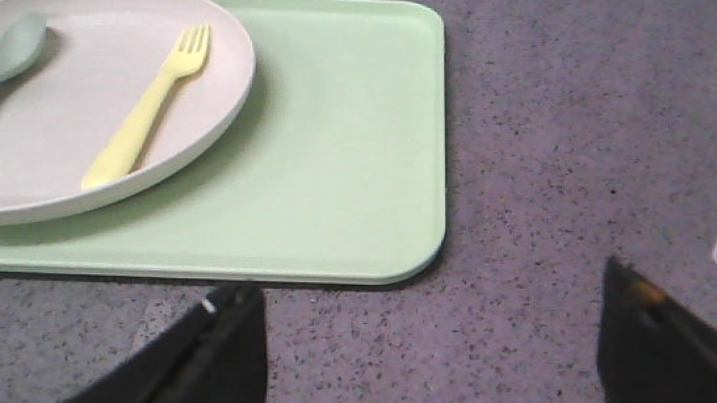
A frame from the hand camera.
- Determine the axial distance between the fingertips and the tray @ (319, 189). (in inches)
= 8.8
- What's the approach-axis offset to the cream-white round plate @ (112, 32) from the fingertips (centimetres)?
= 36.4
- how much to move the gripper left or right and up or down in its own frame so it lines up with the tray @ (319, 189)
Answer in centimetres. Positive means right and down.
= (-5.7, 7.4)
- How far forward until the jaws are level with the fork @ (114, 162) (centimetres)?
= 22.7
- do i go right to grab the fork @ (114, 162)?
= nope
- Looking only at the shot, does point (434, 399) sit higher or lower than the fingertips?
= lower
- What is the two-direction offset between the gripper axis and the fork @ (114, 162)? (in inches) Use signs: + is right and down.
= (-6.6, 2.4)
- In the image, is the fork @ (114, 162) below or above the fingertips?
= above
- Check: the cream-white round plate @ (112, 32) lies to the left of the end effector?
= yep
